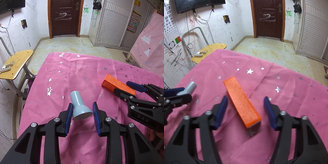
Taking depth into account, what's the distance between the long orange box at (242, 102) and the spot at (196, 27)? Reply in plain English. The direct distance between the long orange box at (242, 102) and the spot at (196, 27) works out to 43.4 in.
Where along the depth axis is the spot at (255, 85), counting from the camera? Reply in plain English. Measured from the camera, the spot at (255, 85) is 6.1 in away.
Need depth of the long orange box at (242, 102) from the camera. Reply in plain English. The scene depth at the long orange box at (242, 102) is 4.4 in.
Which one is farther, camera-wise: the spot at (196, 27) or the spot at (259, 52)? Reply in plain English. Out of the spot at (196, 27) and the spot at (259, 52), the one further from the camera is the spot at (259, 52).
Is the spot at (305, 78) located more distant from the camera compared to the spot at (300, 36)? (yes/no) No.
